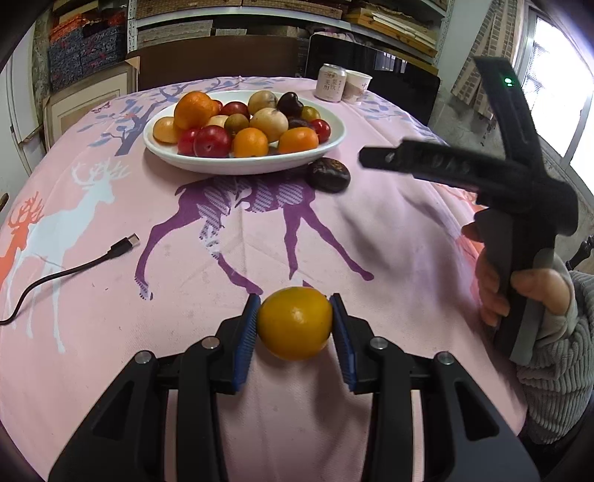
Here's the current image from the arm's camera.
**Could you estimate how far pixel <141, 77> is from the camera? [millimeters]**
698 millimeters.

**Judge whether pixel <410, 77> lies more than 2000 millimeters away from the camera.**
No.

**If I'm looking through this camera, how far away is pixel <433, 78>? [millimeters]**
1015 millimeters.

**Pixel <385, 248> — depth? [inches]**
7.4 inches.

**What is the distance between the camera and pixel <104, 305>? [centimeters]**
11.4 centimeters.

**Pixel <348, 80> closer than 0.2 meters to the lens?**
No.

